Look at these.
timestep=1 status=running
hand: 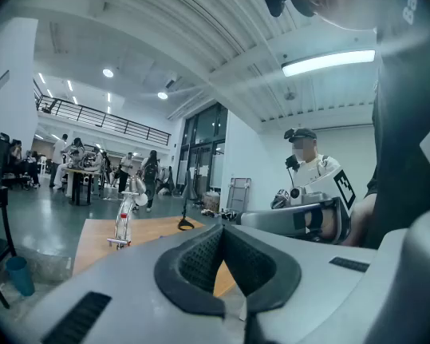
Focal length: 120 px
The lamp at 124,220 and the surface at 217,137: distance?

Approximately 13.3 ft

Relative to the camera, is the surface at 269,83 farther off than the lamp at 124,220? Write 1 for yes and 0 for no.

1

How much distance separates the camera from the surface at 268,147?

Approximately 9.3 ft

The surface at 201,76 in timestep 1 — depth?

Approximately 4.9 ft

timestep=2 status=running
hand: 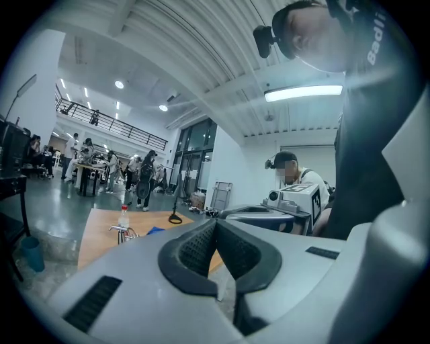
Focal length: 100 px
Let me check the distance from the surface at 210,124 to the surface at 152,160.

Approximately 10.8 ft

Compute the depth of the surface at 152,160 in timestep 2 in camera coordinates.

Approximately 6.9 ft

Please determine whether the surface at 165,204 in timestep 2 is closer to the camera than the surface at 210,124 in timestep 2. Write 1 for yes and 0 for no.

1

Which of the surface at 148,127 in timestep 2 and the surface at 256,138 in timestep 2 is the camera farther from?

The surface at 148,127 in timestep 2

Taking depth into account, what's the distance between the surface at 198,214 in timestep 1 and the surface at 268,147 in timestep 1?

Approximately 8.3 ft

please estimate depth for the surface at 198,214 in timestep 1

Approximately 10.3 ft

